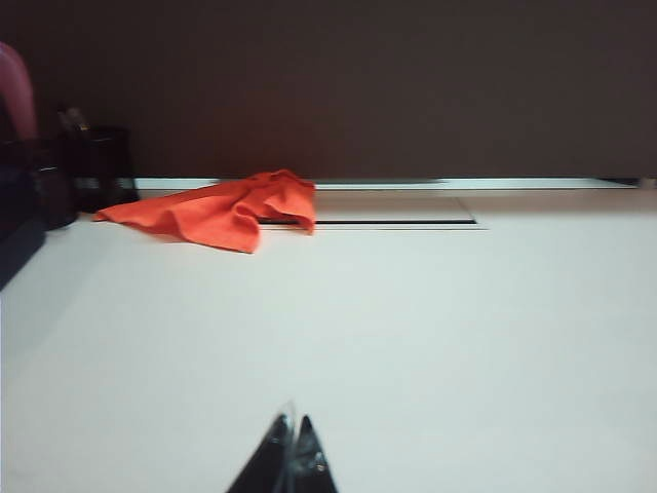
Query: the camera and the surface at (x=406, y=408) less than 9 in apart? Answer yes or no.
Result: no
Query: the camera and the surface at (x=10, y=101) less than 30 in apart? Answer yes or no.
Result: yes
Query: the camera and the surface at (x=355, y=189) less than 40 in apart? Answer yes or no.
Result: yes
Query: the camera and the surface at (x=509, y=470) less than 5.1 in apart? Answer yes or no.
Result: no
